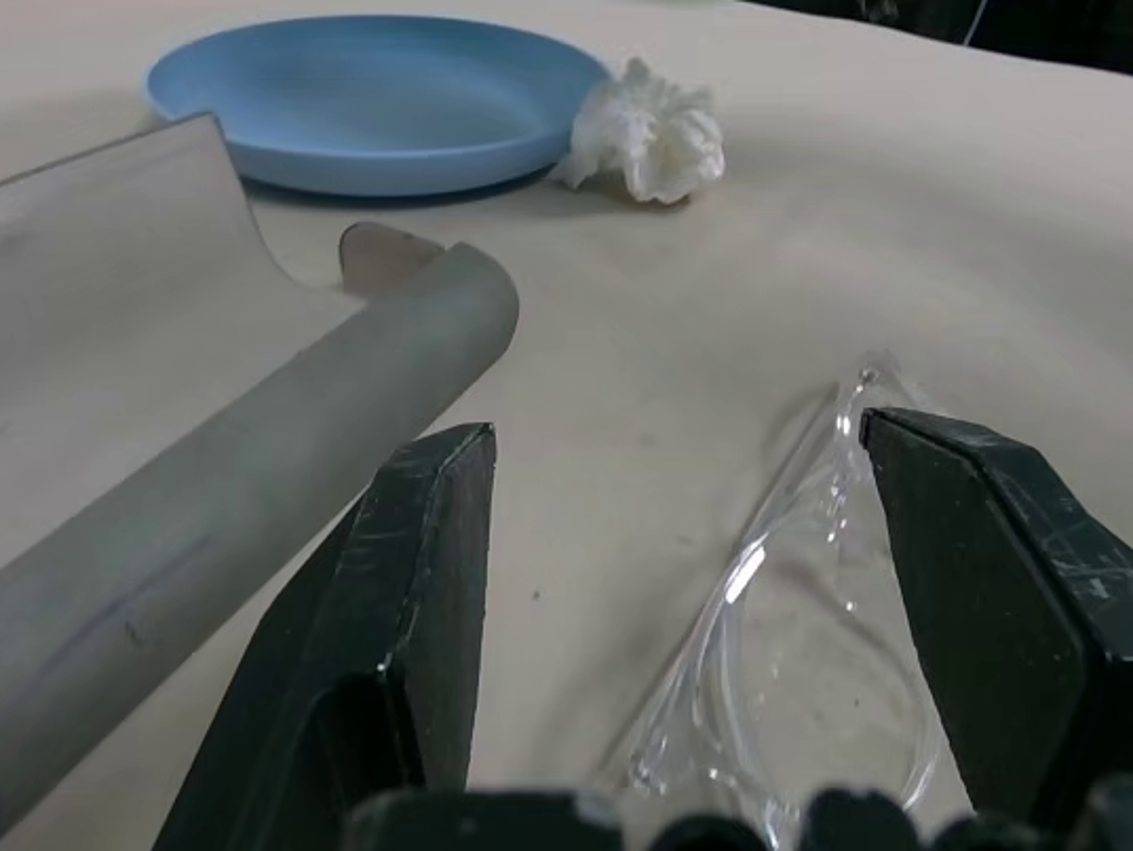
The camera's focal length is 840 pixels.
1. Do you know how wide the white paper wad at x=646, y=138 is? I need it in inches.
2.3 inches.
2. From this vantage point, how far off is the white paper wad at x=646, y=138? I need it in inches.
11.8 inches.
